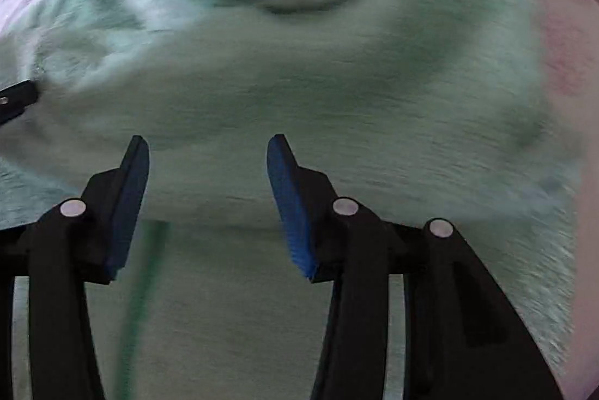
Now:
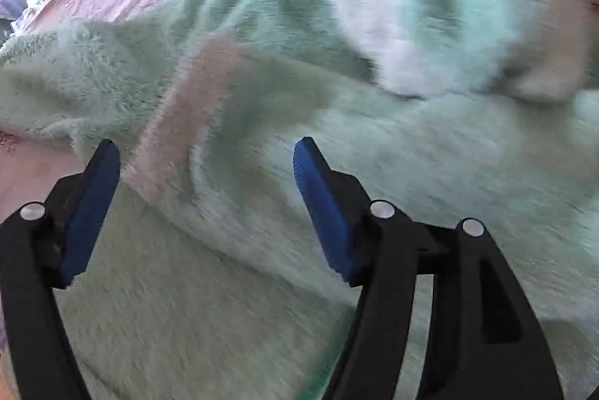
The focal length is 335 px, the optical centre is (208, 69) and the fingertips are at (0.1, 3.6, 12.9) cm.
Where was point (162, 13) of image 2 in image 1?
[16, 26]
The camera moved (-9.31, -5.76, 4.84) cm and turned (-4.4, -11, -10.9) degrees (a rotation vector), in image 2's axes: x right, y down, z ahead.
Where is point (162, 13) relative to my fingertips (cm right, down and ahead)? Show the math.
Match in image 1: (16, 26)
Lens distortion: too large to triangulate
Depth ≈ 29.6 cm
Right of the camera = (x - centre x) * depth / focal length = (162 - 208) * 29.6 / 335 = -4.1 cm
Down from the camera = (y - centre y) * depth / focal length = (13 - 69) * 29.6 / 335 = -4.9 cm
From the fingertips = (right, down, depth) - fingertips = (-4.1, -4.9, 29.6) - (0.1, 3.6, 12.9) = (-4.2, -8.5, 16.7) cm
If I closed now, would that point be between the fingertips? no
